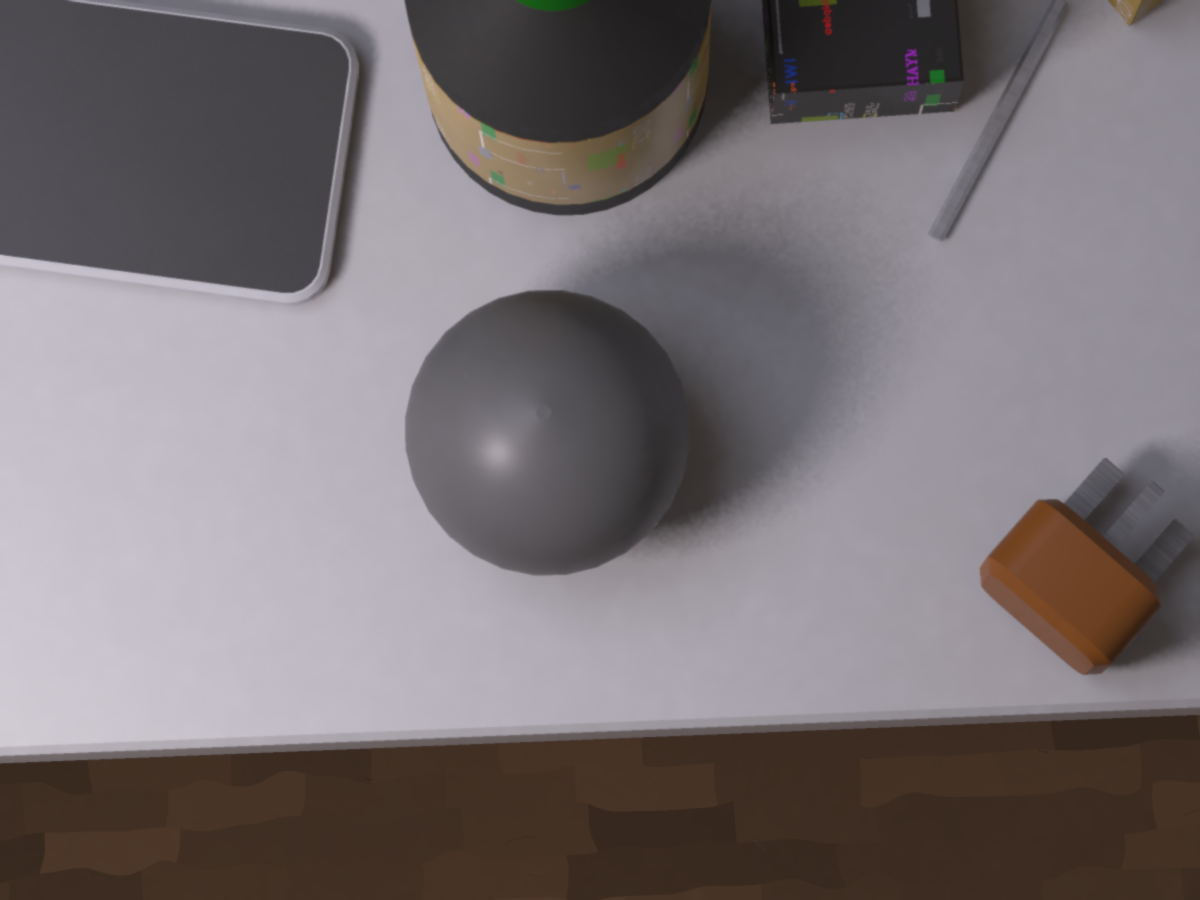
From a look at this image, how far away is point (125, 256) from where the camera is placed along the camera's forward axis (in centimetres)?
108.9

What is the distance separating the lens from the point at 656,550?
1086 mm

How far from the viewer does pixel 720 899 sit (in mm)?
1937

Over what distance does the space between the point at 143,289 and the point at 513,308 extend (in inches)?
4.19

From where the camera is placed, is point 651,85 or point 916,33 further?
point 916,33

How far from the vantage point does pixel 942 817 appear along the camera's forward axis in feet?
6.365

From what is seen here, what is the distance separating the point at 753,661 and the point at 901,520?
49 millimetres

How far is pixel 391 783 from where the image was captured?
6.383ft

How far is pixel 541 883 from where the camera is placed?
1939mm

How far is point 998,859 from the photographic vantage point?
193.7cm

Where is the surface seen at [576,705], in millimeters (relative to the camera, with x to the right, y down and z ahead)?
(-6, 61, 1081)

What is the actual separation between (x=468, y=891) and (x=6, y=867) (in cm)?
19.9

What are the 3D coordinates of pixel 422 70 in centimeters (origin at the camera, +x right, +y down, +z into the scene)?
(-4.0, -8.7, 103.2)

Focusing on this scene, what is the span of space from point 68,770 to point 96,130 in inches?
34.99

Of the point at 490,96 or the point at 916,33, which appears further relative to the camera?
the point at 916,33

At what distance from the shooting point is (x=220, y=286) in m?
1.088
